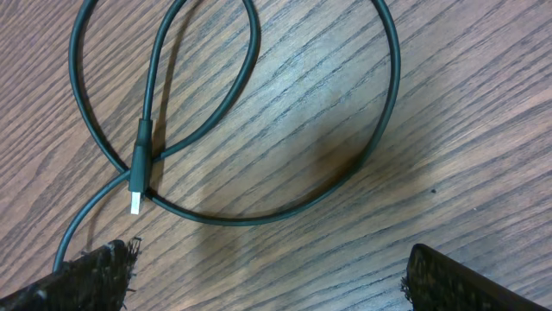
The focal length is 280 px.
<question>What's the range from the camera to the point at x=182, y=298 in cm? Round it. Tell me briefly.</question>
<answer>Along the camera's viewing axis, the point at x=182, y=298 is 16 cm out.</answer>
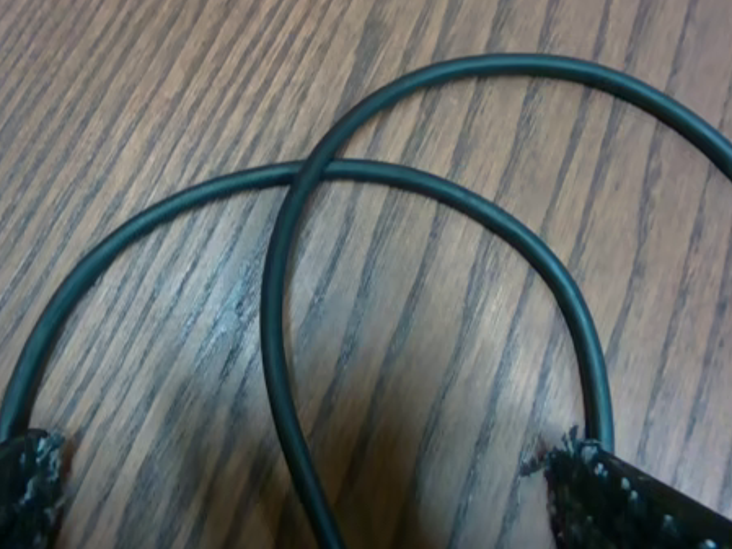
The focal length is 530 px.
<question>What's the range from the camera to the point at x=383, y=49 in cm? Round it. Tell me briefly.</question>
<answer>Along the camera's viewing axis, the point at x=383, y=49 is 12 cm out.</answer>
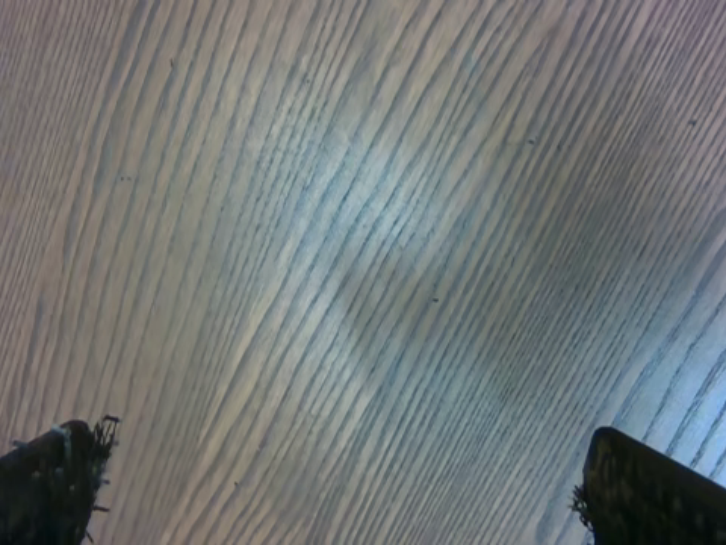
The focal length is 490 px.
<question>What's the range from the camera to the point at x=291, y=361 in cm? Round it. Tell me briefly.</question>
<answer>Along the camera's viewing axis, the point at x=291, y=361 is 24 cm out.</answer>
